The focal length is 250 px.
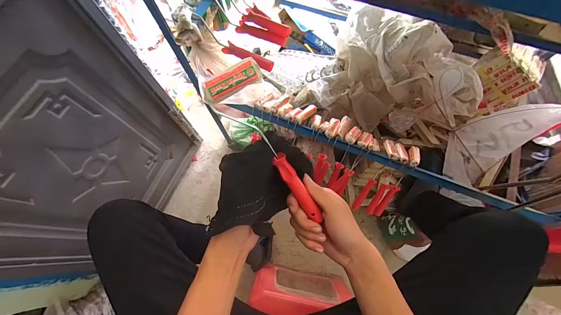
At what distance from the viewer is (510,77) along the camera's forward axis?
75.6 cm

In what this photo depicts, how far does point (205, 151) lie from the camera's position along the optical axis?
116.8 centimetres

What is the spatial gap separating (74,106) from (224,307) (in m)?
0.583

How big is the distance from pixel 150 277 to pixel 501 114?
3.237ft

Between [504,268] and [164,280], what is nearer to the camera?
[504,268]

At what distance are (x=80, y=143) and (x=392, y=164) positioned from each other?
793 mm

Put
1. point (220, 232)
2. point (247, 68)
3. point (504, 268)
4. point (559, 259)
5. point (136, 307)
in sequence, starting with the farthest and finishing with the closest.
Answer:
point (559, 259), point (136, 307), point (504, 268), point (220, 232), point (247, 68)

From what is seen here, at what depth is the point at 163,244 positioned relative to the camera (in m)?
0.509

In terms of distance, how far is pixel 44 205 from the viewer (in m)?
0.602

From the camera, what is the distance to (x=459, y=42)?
94.8 centimetres

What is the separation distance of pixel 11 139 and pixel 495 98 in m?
1.279

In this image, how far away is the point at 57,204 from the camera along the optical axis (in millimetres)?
631

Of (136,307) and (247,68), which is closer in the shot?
(247,68)

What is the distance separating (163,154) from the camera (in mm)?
949

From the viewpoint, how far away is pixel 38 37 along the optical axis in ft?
1.542

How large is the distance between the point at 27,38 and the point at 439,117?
1.006m

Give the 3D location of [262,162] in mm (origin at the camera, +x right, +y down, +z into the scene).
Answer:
(-22, 6, 294)

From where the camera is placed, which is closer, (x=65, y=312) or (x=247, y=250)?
(x=247, y=250)

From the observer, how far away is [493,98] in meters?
0.805

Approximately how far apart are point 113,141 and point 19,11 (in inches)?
13.78

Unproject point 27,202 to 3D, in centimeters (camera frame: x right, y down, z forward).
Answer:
(-57.6, 10.3, 56.2)

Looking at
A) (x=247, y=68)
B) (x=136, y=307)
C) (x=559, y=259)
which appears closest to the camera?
(x=247, y=68)

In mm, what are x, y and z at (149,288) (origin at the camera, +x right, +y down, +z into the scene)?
(-254, 255, 479)
